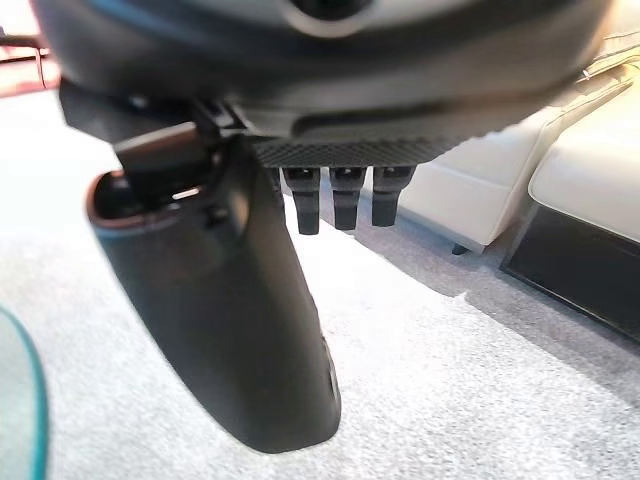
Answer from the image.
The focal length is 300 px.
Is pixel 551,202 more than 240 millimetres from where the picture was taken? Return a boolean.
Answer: True
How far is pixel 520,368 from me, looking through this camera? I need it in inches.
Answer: 21.4 inches
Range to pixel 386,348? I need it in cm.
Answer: 58.5 centimetres
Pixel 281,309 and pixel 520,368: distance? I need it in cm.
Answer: 63.0 centimetres
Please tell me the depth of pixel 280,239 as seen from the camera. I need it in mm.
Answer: 74 millimetres
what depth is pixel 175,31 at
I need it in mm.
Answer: 45 millimetres
